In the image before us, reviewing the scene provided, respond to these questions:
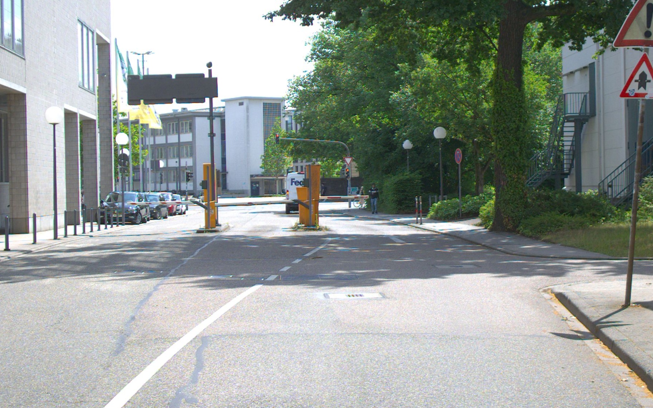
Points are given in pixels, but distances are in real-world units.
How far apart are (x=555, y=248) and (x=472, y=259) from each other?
3.42 meters

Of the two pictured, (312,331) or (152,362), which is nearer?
(152,362)

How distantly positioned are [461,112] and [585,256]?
31.0 m

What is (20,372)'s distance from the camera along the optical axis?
10130 millimetres

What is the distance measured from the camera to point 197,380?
31.2 ft

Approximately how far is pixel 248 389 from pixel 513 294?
338 inches

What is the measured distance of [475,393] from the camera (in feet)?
29.1

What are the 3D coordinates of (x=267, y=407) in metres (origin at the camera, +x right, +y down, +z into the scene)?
(-0.40, 1.37, 8.39)

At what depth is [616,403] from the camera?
846cm

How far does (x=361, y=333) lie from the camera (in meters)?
12.6

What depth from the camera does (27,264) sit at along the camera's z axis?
84.3ft

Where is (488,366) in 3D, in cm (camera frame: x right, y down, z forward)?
(133, 133, 1015)

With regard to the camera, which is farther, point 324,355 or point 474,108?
point 474,108

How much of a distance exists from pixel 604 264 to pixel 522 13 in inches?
510

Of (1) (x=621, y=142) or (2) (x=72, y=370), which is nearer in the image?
(2) (x=72, y=370)

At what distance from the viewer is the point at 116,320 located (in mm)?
13810

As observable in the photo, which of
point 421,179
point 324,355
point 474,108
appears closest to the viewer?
point 324,355

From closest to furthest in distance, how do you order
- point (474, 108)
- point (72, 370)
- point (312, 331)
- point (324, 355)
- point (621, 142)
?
point (72, 370) → point (324, 355) → point (312, 331) → point (621, 142) → point (474, 108)

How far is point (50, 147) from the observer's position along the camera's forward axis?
145ft

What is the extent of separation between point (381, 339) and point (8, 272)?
43.0ft

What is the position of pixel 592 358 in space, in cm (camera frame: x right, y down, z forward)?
(229, 132, 1064)

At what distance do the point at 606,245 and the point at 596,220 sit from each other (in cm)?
515

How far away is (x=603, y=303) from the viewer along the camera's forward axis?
14517 mm
